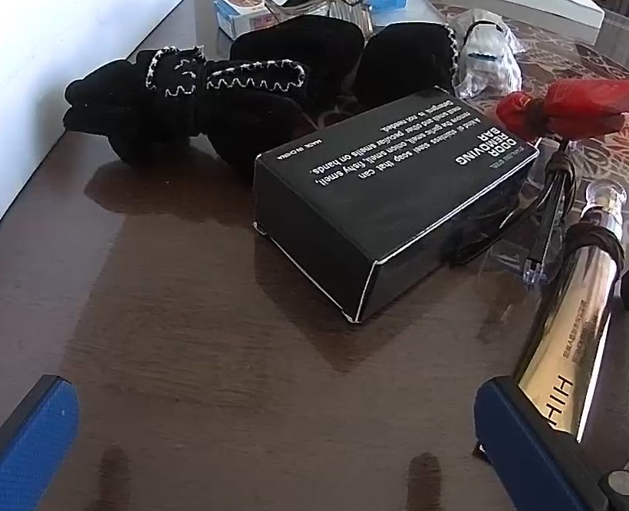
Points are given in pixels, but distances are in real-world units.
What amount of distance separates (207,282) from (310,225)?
0.044 meters

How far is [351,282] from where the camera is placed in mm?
145

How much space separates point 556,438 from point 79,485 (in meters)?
0.123

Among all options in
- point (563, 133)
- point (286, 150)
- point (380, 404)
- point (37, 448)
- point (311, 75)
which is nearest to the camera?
point (37, 448)

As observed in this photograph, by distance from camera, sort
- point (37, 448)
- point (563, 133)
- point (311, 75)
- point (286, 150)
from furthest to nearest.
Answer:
point (311, 75), point (563, 133), point (286, 150), point (37, 448)

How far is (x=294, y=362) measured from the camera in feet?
0.484

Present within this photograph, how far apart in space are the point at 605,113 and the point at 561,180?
0.036m

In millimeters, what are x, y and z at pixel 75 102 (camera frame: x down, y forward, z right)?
(-68, 183, -105)

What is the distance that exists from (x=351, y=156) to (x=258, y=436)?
9.7 centimetres

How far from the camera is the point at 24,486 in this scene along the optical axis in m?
0.071

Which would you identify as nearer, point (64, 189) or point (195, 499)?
point (195, 499)

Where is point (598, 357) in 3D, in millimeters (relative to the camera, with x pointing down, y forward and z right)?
(36, 143, 101)

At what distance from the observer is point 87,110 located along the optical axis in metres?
0.183

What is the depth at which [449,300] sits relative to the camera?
0.168 m

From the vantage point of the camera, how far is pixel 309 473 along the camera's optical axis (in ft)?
0.407

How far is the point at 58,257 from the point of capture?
0.543ft

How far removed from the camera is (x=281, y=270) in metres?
0.171

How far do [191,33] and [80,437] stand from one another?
0.285 metres

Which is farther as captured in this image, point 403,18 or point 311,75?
point 403,18

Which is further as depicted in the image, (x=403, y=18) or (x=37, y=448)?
(x=403, y=18)

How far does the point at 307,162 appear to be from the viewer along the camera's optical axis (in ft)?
0.514

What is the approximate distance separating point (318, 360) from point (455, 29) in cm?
29.6

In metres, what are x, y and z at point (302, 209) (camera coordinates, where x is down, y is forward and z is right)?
(-0.014, 0.147, -0.004)
